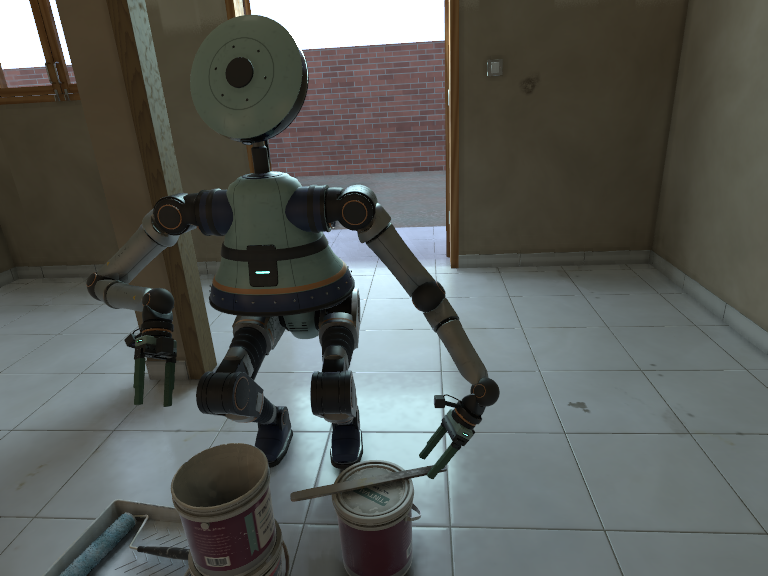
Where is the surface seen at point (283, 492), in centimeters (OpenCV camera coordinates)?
(-30.0, 61.0, 149.4)

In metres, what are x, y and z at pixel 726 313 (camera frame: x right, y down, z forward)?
(1.607, 0.120, 2.348)

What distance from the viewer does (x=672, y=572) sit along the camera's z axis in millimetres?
1186

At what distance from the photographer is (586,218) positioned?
3096 mm

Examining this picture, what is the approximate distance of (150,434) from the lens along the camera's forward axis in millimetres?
1792

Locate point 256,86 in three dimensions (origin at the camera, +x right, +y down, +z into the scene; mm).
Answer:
(-284, -449, 1116)

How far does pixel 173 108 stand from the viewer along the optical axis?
3.04 meters

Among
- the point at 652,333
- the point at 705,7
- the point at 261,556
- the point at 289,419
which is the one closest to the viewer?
the point at 261,556

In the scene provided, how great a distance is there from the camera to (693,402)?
1.80 m

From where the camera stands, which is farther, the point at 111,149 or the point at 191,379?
the point at 191,379

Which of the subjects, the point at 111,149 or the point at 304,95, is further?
the point at 111,149

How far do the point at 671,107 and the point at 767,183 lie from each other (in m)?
0.98

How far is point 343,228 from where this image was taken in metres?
4.41

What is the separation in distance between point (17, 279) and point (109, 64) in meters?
2.58

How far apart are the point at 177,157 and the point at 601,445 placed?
2.85 metres

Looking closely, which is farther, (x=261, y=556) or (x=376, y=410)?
(x=376, y=410)

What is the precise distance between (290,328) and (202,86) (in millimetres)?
725

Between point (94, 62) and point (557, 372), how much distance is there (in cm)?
204.5

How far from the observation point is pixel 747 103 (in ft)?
7.13

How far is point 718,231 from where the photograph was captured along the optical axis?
94.98 inches

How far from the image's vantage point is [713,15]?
2.42 m

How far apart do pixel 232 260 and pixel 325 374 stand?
0.38 m

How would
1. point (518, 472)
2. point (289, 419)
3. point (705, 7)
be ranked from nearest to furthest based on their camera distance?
point (518, 472) → point (289, 419) → point (705, 7)
